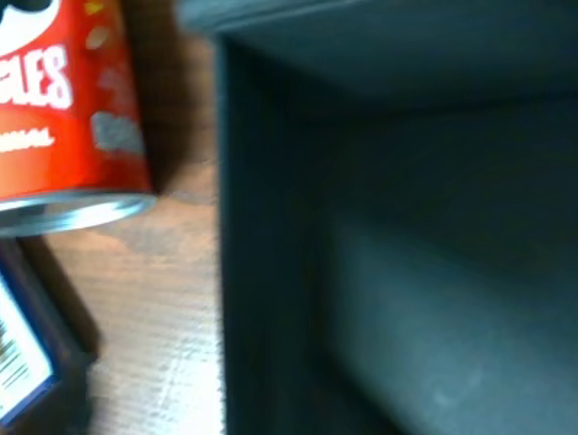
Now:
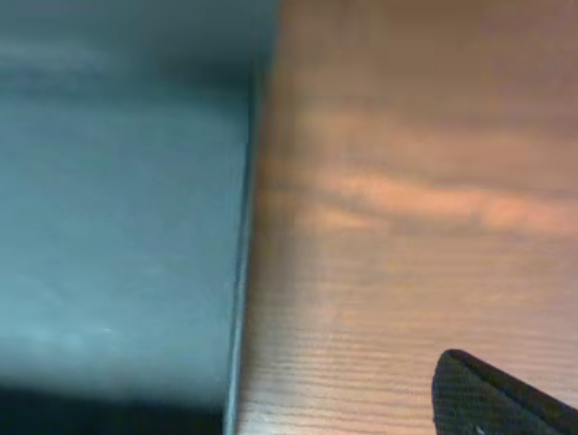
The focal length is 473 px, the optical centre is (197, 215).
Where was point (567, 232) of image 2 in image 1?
out of view
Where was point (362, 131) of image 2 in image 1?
out of view
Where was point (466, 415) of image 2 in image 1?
on the gripper
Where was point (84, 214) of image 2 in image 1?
out of view
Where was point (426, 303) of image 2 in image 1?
out of view
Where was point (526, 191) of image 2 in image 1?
out of view
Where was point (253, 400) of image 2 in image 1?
out of view
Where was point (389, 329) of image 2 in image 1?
out of view
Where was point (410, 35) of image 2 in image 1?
out of view
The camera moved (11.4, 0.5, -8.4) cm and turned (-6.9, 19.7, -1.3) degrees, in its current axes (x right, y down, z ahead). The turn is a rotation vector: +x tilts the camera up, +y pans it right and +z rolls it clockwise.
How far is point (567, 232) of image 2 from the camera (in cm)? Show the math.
Match in image 1: out of view, so can't triangulate
Depth: about 21.7 cm
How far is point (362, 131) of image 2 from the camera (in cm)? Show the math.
Match in image 1: out of view, so can't triangulate
Depth: about 22.1 cm
